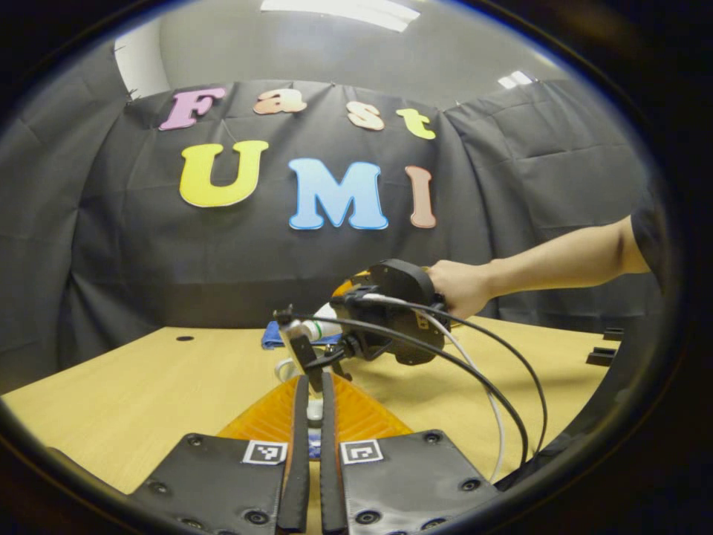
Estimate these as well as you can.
Find which of point (495,325) and the teapot lid at (315,410) lies farther from the camera.
Answer: Point (495,325), by depth.
Find the real distance, not the image one, between point (137,268) and the teapot lid at (315,410).
Answer: Straight line: 34.7 inches.
If I'm looking through this camera, how far away is point (413,383)?
Answer: 14.1 inches.
Between point (413,383) and point (180,347), what's the distance?
Answer: Approximately 22.5 inches.
Of point (180,347) and point (189,292), which is a longer way from the camera?
Answer: Point (189,292) is deeper.
